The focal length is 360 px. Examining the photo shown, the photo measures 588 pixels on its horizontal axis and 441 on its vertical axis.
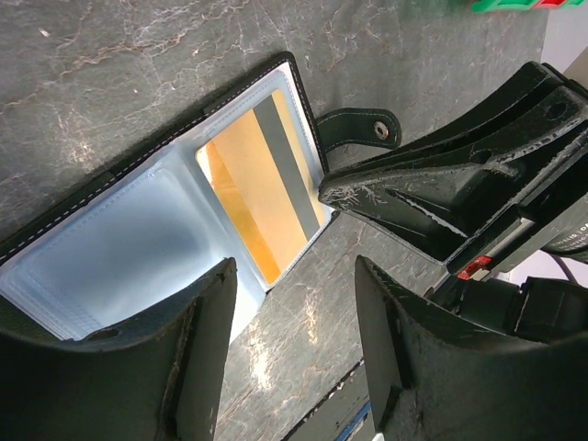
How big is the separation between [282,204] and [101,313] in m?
0.09

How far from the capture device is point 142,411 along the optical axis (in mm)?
62

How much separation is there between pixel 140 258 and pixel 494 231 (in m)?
0.16

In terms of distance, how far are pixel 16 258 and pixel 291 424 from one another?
21.3 cm

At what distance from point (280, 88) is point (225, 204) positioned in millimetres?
59

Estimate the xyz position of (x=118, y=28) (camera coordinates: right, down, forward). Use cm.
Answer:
(-6.0, -6.4, 11.8)

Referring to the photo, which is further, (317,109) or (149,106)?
(317,109)

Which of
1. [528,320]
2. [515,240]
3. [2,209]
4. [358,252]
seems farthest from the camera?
[528,320]

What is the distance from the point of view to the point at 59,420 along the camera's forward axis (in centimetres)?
4.5

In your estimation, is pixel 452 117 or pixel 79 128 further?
pixel 452 117

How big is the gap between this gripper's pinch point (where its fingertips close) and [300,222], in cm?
5.4

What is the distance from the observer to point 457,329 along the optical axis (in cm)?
7.7

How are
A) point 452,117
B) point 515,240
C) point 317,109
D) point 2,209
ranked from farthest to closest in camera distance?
1. point 452,117
2. point 317,109
3. point 515,240
4. point 2,209

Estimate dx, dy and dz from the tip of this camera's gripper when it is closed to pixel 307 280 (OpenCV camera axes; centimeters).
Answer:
(0.7, 1.8, 7.9)

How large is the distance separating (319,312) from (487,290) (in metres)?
0.28

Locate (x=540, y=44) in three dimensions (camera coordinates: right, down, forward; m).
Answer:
(0.345, -0.253, 0.509)

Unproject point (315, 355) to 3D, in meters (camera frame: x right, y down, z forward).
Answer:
(0.011, 0.095, 0.255)

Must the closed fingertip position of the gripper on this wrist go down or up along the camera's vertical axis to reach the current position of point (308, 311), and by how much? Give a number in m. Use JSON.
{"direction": "down", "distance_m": 0.040}

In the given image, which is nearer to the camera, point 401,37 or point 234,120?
point 234,120

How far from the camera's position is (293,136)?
0.18m

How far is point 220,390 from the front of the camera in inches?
4.61

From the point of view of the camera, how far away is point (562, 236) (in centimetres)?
18.1

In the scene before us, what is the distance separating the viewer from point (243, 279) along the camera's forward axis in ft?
0.58

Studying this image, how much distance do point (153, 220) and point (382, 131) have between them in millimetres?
116

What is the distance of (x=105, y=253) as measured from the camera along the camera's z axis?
4.85 inches

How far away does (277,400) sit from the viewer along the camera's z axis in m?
0.23

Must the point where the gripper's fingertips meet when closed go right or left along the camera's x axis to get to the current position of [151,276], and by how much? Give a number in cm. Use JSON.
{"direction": "left", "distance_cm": 5.5}
